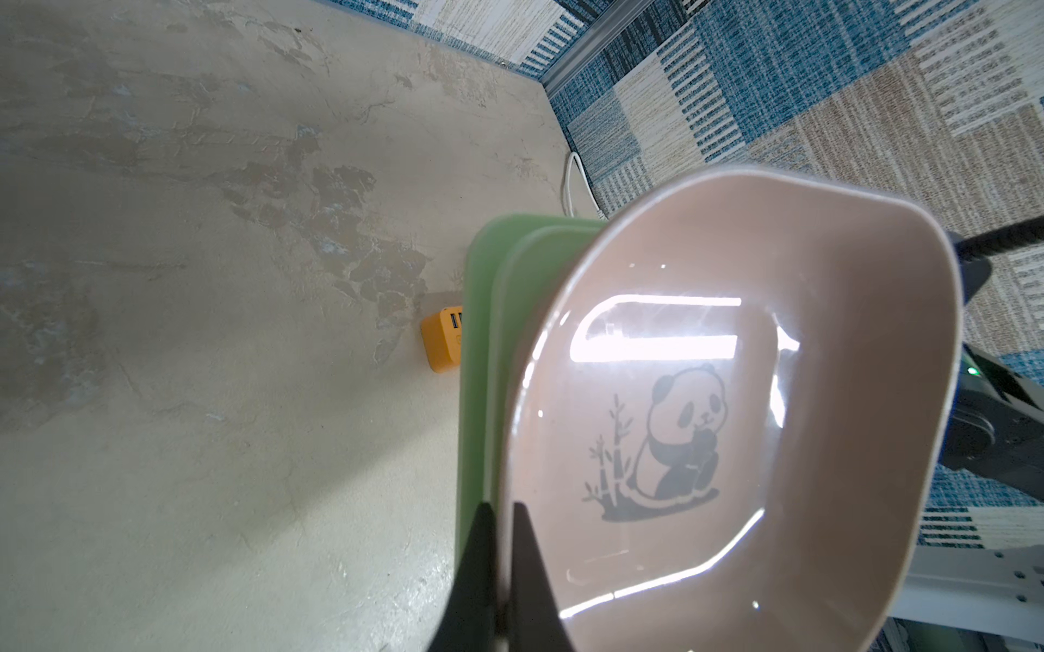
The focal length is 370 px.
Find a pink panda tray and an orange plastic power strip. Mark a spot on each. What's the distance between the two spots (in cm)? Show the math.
Pink panda tray: at (730, 401), depth ≈ 13.3 cm
Orange plastic power strip: at (440, 327), depth ≈ 31.6 cm
Gap in the image plane ≈ 13.9 cm
Depth gap = 31.6 − 13.3 = 18.3 cm
Total distance = √(gap in the image plane² + depth gap²) = √(13.9² + 18.3²) = 23.0 cm
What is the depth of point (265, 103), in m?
0.295
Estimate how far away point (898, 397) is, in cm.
12.3
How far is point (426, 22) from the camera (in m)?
0.494
